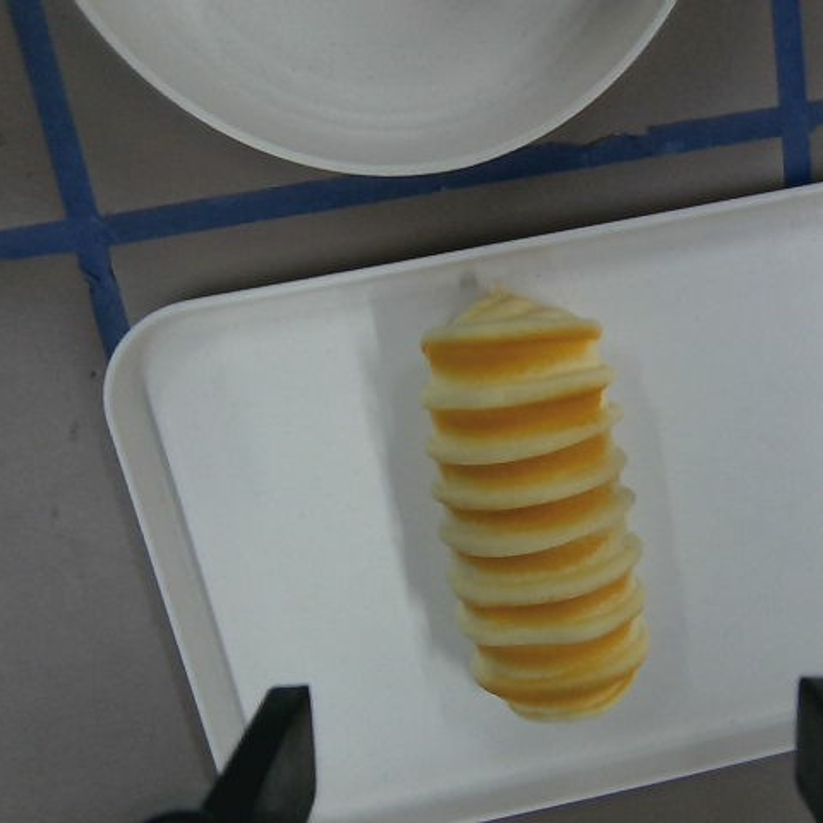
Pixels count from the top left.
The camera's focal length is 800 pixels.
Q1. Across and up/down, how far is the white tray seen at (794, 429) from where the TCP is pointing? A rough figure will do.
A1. 10 centimeters right / 4 centimeters up

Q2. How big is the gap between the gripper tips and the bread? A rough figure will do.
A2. 10 centimeters

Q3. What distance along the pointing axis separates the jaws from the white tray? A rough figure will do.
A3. 14 centimeters

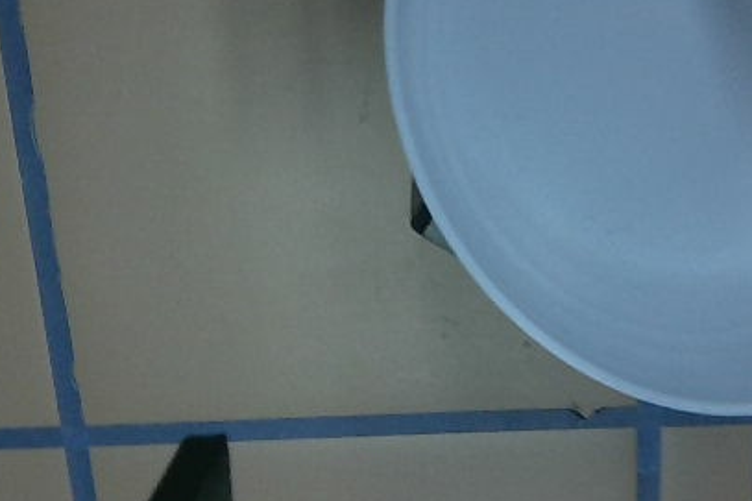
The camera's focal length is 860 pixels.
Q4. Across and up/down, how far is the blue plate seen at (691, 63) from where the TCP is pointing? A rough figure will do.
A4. 8 centimeters right / 7 centimeters up

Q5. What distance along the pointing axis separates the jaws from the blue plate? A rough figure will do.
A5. 14 centimeters

